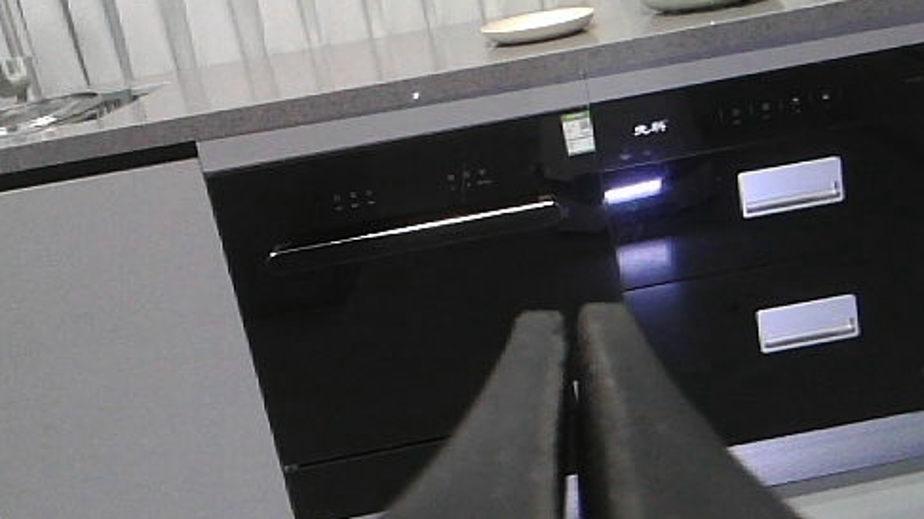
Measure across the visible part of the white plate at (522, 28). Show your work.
Real span: about 17.2 cm
Endpoints: (486, 35), (589, 16)
Span in the image = sqrt((589 - 486)^2 + (35 - 16)^2) = 105 px
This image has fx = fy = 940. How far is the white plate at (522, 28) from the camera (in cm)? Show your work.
Depth = focal length * real span / span in the image = 940 * 17.2 / 105 = 154.0 cm
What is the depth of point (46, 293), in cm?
142.8
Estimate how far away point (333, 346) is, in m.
1.493
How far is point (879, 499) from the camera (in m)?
1.566
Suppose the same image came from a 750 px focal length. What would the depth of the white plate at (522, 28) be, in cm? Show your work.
Depth = focal length * real span / span in the image = 750 * 17.2 / 105 = 122.9 cm
